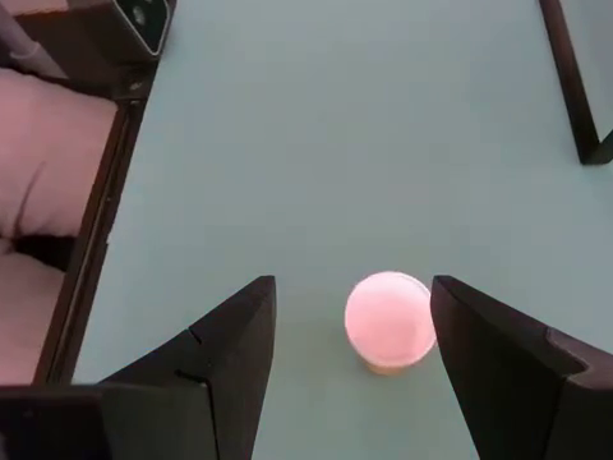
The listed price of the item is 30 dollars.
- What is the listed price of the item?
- The listed price of the item is 30 dollars.
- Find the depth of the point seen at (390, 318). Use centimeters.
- Around 11.2 centimeters
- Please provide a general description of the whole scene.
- The camera looks down on a plain blue-green surface, with two dark gripper fingers entering from the bottom of the view. A round, pale pink object is situated between the open fingers. Soft-looking pink material lies beyond a dark edge on the left, and part of a black bar is visible at the upper right.
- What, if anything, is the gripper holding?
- Nothing
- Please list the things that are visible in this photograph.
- Gripper fingers, round pale pink object, blue-green surface, dark-edged frame, pink padded material, black bar
